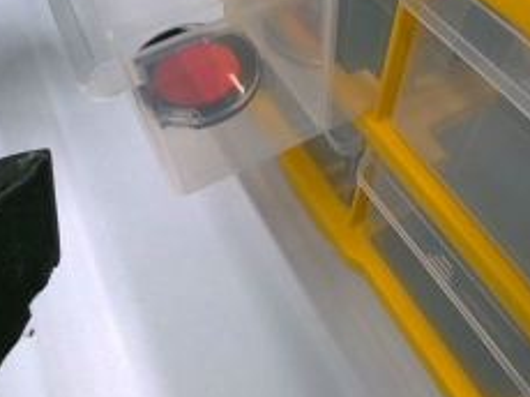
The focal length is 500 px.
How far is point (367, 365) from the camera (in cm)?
26.7
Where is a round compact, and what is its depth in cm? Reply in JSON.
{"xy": [199, 88], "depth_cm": 15.8}
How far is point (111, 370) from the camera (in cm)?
27.1
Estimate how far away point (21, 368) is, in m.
0.27
